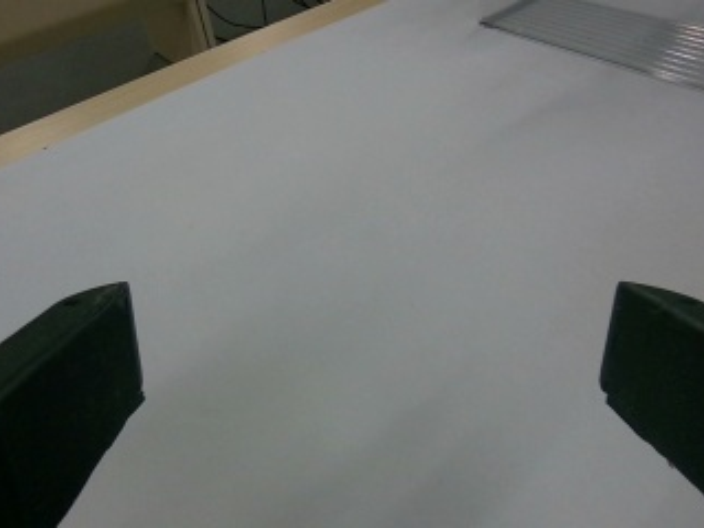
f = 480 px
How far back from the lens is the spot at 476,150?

Approximately 0.32 meters.

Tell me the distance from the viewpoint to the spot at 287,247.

Approximately 0.26 meters.

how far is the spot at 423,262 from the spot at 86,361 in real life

Approximately 0.20 meters.

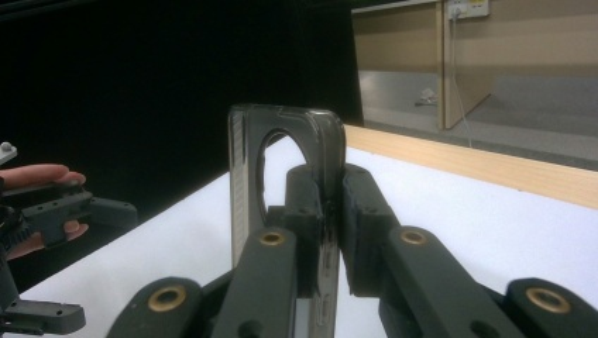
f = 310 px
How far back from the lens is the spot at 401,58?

Approximately 1.71 meters.

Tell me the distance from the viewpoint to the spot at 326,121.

Approximately 0.10 meters.

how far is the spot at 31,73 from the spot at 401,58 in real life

Approximately 1.62 meters.

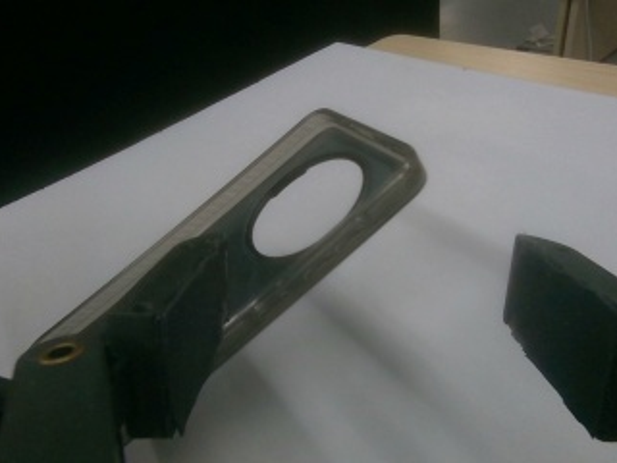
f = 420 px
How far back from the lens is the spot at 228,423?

Approximately 0.19 meters.

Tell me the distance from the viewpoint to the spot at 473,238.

Approximately 0.23 meters.

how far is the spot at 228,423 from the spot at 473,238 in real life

Approximately 0.16 meters.

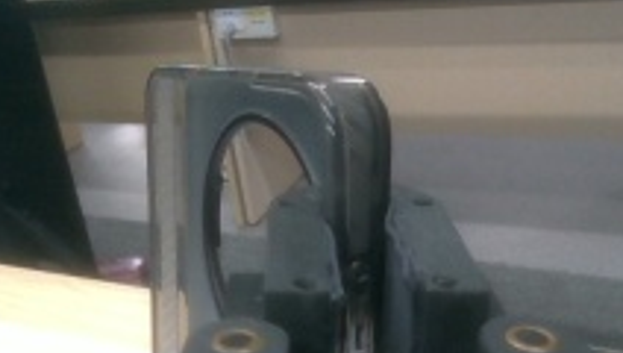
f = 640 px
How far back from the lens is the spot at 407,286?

Approximately 0.08 meters.

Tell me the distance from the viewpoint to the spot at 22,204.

Approximately 1.55 meters.

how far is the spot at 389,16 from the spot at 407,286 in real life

Approximately 1.56 meters.

